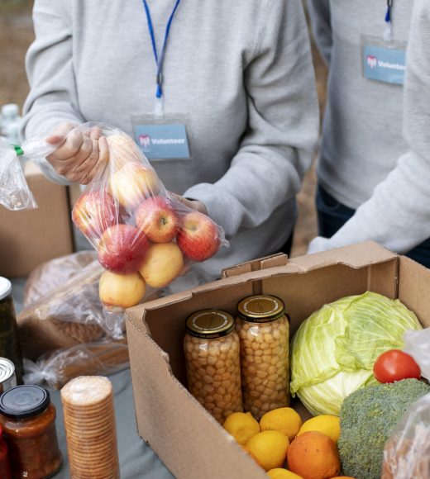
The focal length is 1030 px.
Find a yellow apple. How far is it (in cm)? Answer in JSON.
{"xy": [133, 184], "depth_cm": 150.7}
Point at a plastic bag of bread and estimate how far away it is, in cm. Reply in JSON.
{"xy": [67, 324], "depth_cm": 170.8}
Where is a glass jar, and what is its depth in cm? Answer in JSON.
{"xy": [264, 353], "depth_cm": 153.4}
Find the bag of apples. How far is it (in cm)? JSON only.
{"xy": [140, 226], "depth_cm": 147.2}
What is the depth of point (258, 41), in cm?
170.9
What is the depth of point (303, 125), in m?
1.827
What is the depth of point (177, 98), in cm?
177.5
